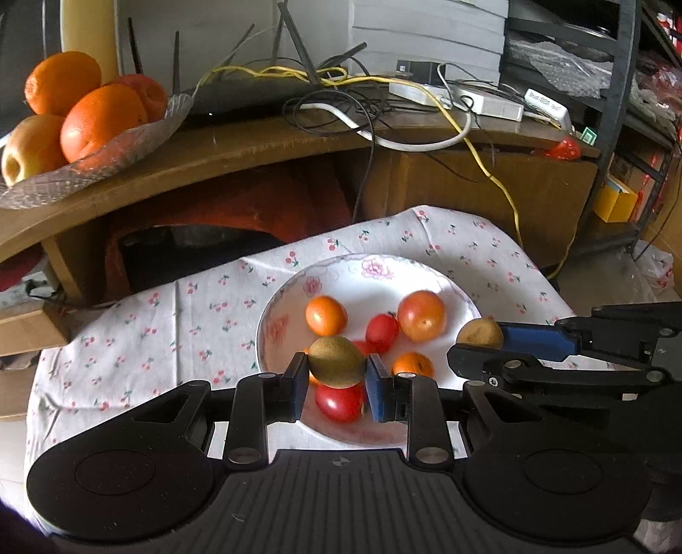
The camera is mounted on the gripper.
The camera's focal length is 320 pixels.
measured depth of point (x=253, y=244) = 15 inches
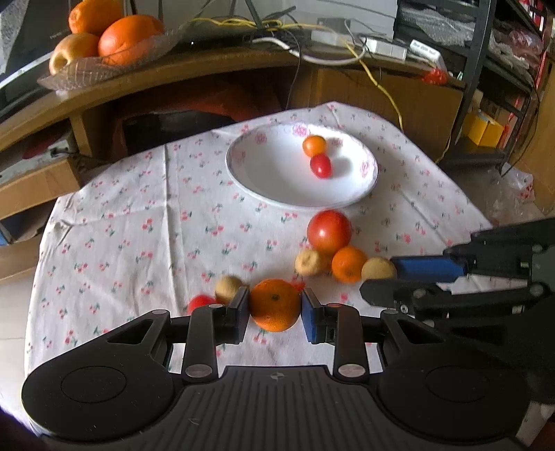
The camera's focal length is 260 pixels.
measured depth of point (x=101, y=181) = 12 inches
